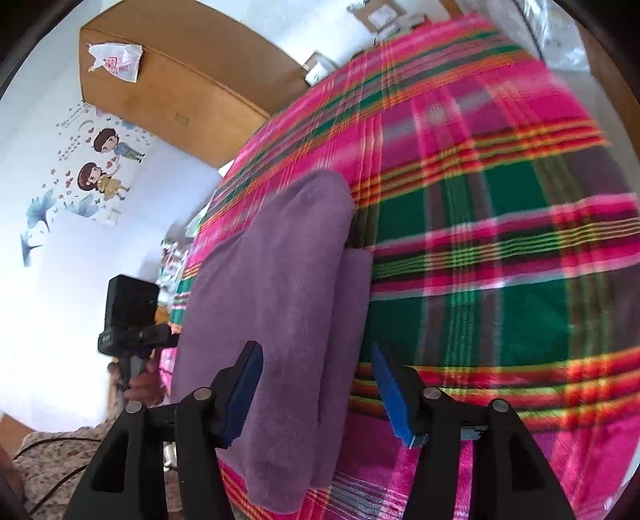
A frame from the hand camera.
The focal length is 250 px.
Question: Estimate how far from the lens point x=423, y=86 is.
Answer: 20.2 cm

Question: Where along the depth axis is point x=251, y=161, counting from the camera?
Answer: 54.1 cm

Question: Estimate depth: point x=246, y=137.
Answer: 120.8 cm

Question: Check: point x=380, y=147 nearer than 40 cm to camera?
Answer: yes

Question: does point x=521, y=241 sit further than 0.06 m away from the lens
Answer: yes

